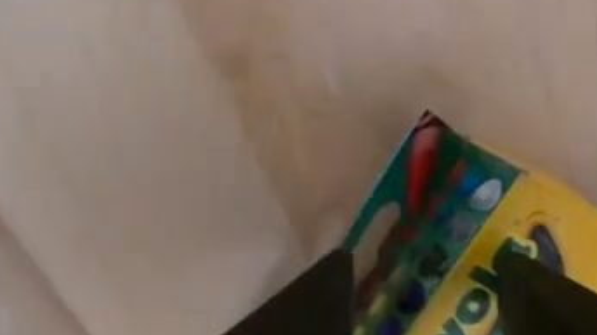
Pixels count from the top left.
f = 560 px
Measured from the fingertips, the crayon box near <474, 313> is 17 mm away.
